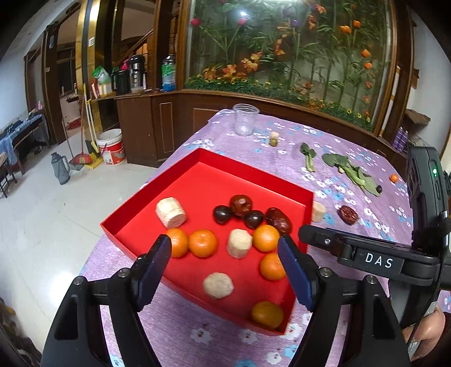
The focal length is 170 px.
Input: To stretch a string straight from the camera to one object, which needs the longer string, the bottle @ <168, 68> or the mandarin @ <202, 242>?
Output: the bottle
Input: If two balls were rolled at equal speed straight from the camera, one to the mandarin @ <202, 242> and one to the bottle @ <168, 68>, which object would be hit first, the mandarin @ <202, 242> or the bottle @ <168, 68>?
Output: the mandarin
